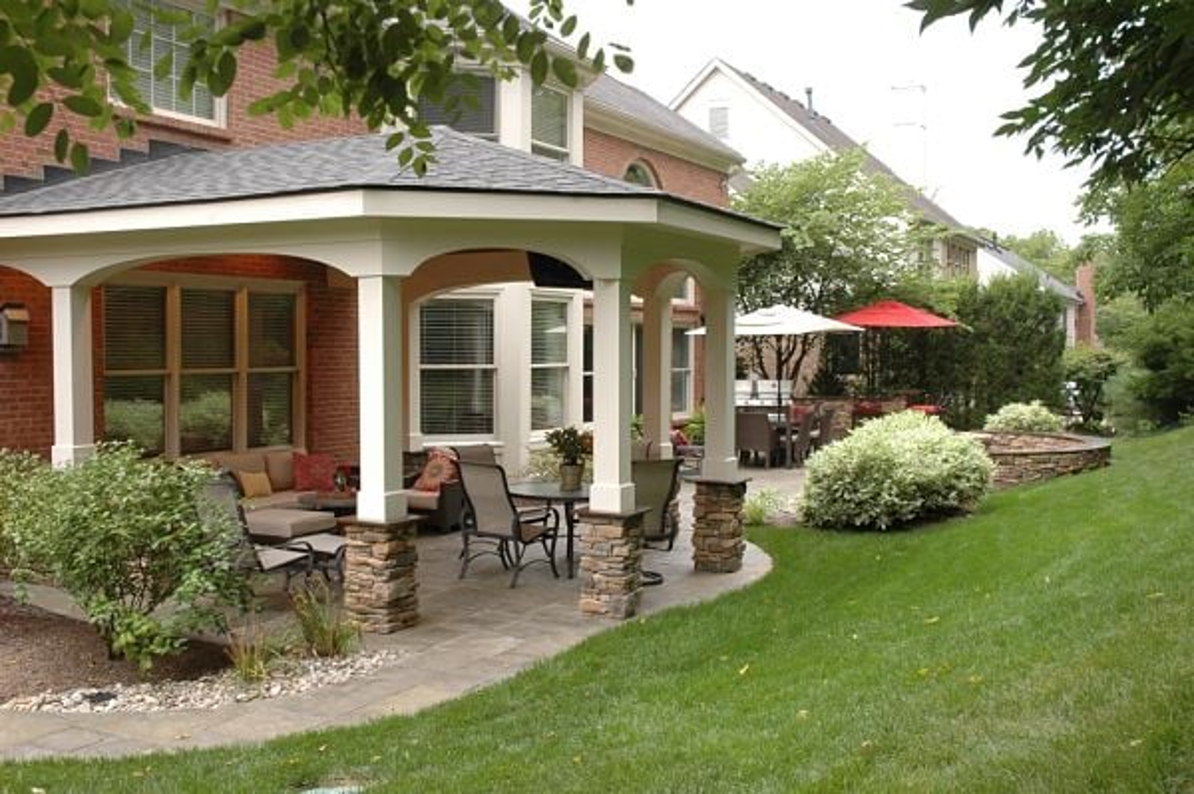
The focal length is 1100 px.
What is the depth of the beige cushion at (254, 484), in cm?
1150.8
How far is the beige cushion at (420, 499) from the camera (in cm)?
1158.6
